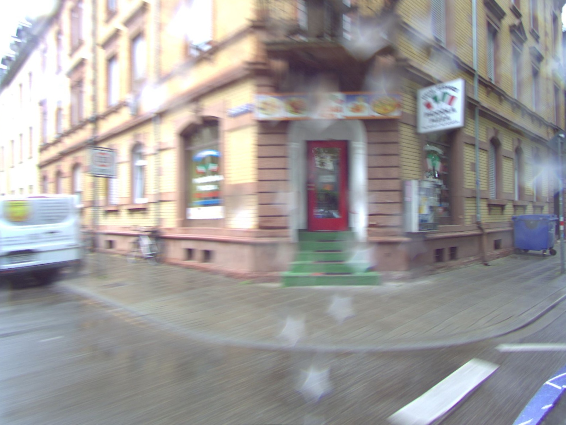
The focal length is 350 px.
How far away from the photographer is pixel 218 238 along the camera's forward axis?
7969 millimetres

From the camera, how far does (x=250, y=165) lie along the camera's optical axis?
7296 mm

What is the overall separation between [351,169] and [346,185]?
0.38 metres

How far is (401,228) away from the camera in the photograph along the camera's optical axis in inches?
278

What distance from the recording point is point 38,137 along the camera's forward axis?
19.7 meters

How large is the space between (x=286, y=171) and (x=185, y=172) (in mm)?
3476

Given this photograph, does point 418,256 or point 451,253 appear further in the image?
point 451,253

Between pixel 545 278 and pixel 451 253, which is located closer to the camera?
pixel 545 278

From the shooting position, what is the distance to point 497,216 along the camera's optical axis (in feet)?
36.1

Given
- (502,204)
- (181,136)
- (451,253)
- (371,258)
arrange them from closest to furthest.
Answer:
(371,258)
(451,253)
(181,136)
(502,204)

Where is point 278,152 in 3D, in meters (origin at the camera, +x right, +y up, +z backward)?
(-0.10, 1.17, -7.08)

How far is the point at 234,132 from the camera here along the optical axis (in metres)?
7.59

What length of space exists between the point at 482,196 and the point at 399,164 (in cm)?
466

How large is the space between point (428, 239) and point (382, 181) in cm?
181

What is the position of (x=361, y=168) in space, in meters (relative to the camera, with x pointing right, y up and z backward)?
(1.61, 0.89, -7.30)

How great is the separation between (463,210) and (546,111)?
394 inches

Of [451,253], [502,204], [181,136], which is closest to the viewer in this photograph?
[451,253]

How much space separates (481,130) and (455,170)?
2.06 meters

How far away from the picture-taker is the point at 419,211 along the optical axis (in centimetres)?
699

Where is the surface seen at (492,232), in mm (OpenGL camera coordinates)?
(6218, -564, -10571)

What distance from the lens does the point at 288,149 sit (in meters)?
7.07

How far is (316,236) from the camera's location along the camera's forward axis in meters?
7.65

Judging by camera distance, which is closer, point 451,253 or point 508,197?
point 451,253
